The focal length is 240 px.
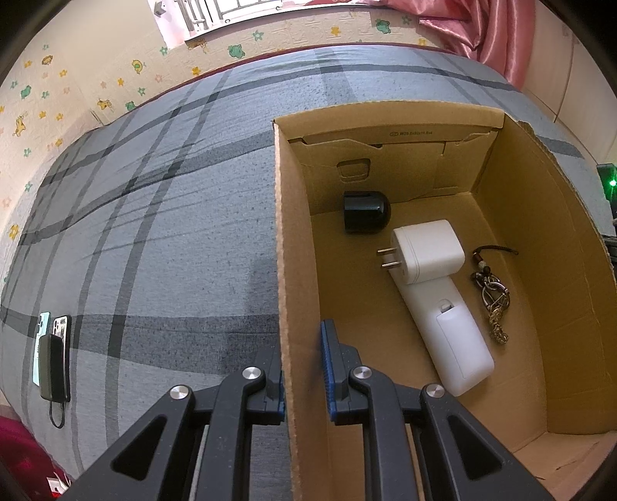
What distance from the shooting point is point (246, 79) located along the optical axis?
1.567ft

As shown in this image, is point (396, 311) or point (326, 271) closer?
point (396, 311)

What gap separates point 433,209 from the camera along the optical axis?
0.22m

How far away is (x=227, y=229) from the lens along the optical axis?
254 mm

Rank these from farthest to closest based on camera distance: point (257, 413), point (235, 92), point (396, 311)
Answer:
point (235, 92) → point (396, 311) → point (257, 413)

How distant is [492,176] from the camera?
0.593 ft

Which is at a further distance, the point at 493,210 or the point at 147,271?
the point at 147,271

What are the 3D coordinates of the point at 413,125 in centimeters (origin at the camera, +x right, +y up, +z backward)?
(8.9, 11.4, -15.3)

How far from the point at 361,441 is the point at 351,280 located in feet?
0.44

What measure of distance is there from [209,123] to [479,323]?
1.796 feet

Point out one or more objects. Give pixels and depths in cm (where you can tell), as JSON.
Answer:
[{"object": "cardboard box", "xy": [283, 269], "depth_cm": 9.2}, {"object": "black rounded cap", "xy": [366, 217], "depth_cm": 19.8}, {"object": "white charger", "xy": [428, 251], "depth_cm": 15.4}, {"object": "dark power bank", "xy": [53, 358]}, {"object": "keychain", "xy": [492, 296], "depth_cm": 16.1}, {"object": "white remote", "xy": [447, 331], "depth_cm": 14.6}]

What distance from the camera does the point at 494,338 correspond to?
0.495ft

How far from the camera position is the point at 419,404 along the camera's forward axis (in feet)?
0.21

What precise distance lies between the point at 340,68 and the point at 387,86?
0.515ft

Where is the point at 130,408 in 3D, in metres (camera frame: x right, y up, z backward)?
(-0.186, -0.151, -0.168)

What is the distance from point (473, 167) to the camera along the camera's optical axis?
18.8cm

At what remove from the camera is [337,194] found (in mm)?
218

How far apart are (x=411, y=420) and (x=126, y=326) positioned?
289 millimetres
